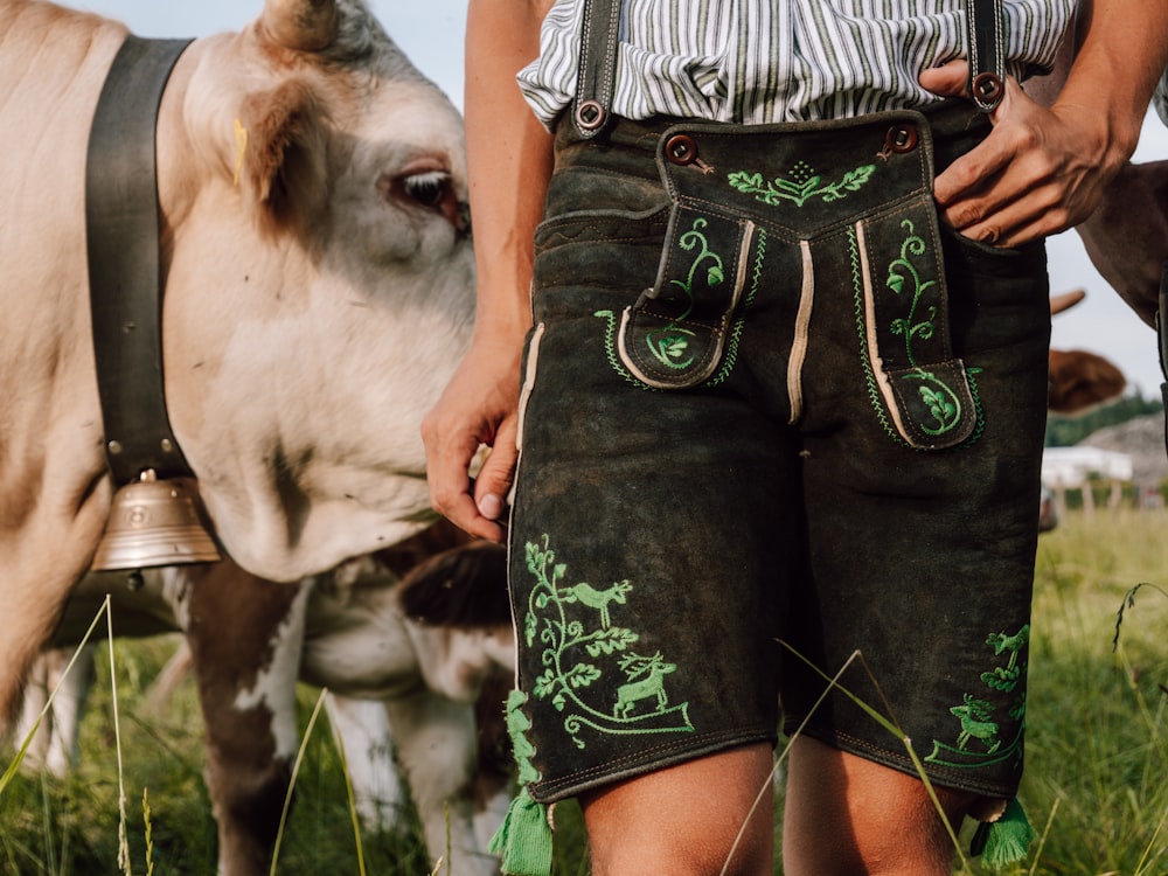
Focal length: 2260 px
**Measure the width of the brass bell from the image.**
0.11 metres.

**Measure the width of the leather bell strap near (131,261) from the image.**
0.07 metres.

**Measure the width of the dark leather shorts from the image.**
0.41 metres.

**which of the dark leather shorts and the leather bell strap near (131,261) does the camera see from farther away**
The leather bell strap.

